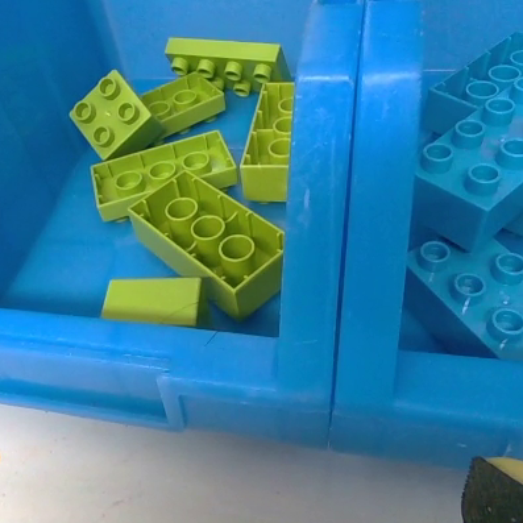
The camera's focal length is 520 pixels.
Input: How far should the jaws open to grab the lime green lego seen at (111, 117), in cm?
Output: Just about 3.1 cm.
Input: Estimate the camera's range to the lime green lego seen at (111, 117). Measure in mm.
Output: About 246 mm from the camera.
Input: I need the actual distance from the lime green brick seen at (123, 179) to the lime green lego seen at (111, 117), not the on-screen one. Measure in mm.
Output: They're about 33 mm apart.
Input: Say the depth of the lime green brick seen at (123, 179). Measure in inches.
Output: It's about 9.4 in away.
